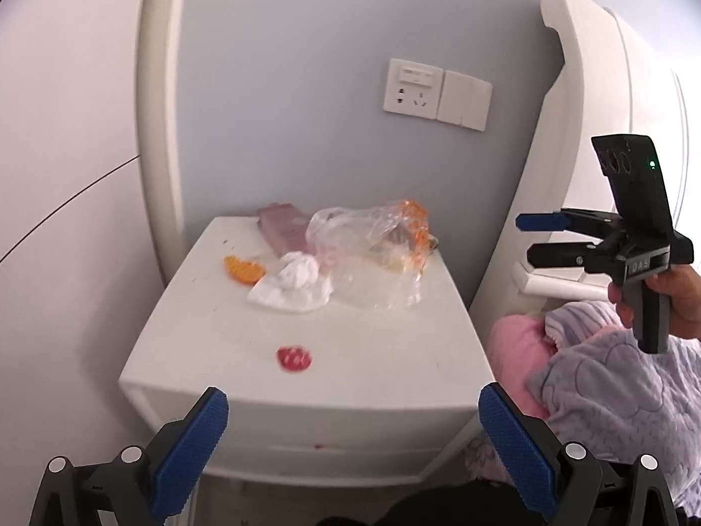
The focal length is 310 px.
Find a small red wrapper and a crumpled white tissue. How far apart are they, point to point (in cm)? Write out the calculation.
Small red wrapper: pixel (294, 359), depth ≈ 27.5 cm
Crumpled white tissue: pixel (295, 282), depth ≈ 32.8 cm
Offset in the image plane ≈ 7.5 cm
Depth offset = 32.8 − 27.5 = 5.3 cm
Distance = √(offset in the image plane² + depth offset²) = √(7.5² + 5.3²) = 9.2 cm
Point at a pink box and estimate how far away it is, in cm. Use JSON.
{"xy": [283, 223], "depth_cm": 40.9}
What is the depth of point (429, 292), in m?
0.389
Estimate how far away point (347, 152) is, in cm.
42.5
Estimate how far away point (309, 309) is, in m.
0.327
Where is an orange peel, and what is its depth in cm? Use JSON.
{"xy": [242, 270], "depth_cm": 35.7}
